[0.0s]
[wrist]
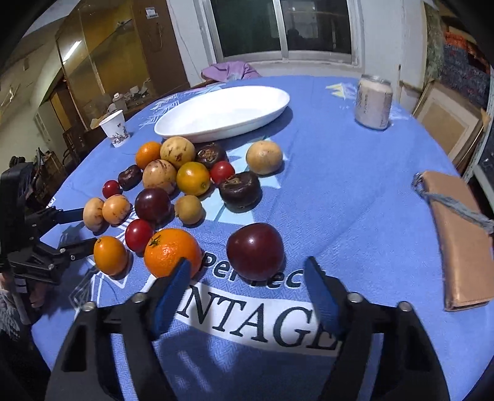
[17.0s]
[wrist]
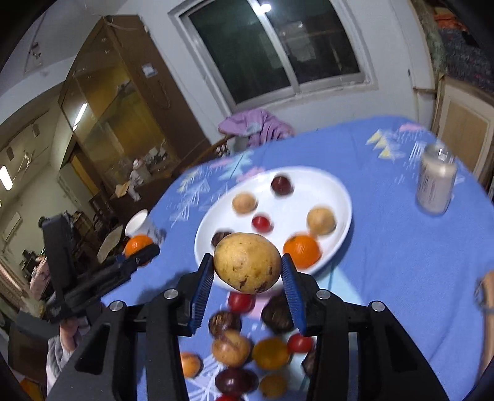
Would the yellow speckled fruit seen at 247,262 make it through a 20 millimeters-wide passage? no
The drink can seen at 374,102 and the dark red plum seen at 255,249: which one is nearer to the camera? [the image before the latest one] That's the dark red plum.
